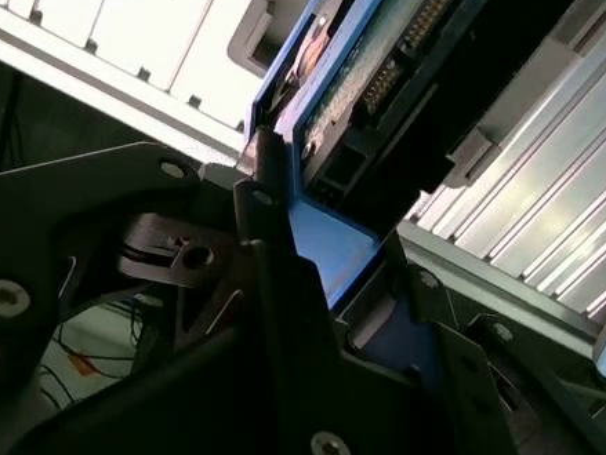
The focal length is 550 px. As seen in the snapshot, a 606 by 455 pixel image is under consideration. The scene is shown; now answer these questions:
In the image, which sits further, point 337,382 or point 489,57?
point 489,57

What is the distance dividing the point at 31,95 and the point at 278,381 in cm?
131.5

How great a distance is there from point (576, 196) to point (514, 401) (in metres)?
0.377

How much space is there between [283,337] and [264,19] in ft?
0.996

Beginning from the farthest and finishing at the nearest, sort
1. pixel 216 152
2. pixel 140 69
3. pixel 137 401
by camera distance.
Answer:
1. pixel 216 152
2. pixel 140 69
3. pixel 137 401

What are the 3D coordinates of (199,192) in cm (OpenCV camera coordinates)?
(-2.2, -0.7, 11.4)

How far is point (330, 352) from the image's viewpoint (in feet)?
0.276

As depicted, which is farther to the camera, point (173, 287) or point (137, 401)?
point (173, 287)

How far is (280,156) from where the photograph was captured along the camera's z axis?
0.494 feet

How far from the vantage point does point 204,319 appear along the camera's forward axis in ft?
0.345

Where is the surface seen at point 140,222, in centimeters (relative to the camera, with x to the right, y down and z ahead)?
(-3.1, -0.1, 10.4)

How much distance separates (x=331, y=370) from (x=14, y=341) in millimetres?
43

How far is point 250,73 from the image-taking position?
1.262ft

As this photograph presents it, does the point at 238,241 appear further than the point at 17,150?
No

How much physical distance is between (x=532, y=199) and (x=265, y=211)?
15.03 inches

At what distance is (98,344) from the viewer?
1409 millimetres

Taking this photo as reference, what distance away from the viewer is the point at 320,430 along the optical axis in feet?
0.230

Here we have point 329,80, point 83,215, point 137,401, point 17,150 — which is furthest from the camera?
point 17,150

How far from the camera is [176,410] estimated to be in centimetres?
6.9

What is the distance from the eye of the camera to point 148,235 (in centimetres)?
10.5

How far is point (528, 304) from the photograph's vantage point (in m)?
0.506

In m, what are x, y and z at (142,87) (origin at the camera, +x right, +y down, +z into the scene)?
(-0.115, -0.101, 0.388)

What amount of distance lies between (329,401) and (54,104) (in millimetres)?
1300
